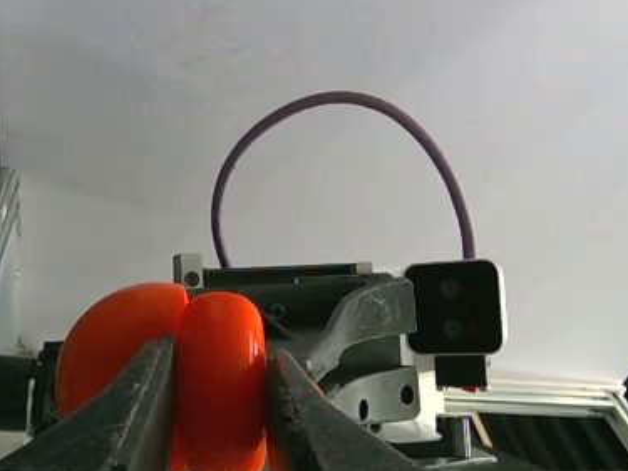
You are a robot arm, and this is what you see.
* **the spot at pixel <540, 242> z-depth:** 86.9 cm
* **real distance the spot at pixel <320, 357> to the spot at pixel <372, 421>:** 7.1 cm
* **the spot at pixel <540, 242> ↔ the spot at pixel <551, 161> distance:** 11.6 cm
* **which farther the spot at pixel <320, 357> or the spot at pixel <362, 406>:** the spot at pixel <362, 406>
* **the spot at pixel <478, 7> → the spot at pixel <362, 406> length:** 53.6 cm
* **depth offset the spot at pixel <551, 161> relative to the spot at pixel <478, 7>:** 12.4 cm
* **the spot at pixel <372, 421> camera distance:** 25.0 cm
